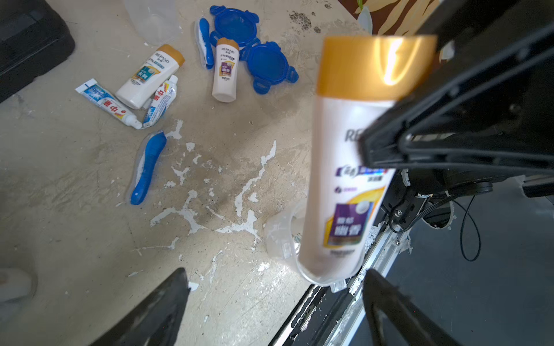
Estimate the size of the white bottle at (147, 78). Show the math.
Real span ≈ 12.1 cm
Edge pixels: (124, 103), (176, 50)
Apparent span = √((176 - 124)² + (103 - 50)²) = 74 px
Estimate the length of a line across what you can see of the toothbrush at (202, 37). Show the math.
Real span ≈ 9.9 cm
Edge pixels: (200, 17), (207, 69)
Apparent span = √((207 - 200)² + (69 - 17)²) = 52 px
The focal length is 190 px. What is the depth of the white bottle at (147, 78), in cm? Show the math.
Depth = focal length · real span / apparent span = 190 · 12.1 / 74 = 31.1 cm
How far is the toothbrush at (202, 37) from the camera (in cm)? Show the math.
Depth = focal length · real span / apparent span = 190 · 9.9 / 52 = 36.2 cm
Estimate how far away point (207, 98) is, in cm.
34.4
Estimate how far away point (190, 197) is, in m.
0.291
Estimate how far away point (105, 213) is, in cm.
26.0
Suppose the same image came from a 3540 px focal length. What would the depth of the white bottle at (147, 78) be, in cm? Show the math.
Depth = focal length · real span / apparent span = 3540 · 12.1 / 74 = 578.8 cm
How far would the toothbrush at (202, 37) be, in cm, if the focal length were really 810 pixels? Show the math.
Depth = focal length · real span / apparent span = 810 · 9.9 / 52 = 154.2 cm
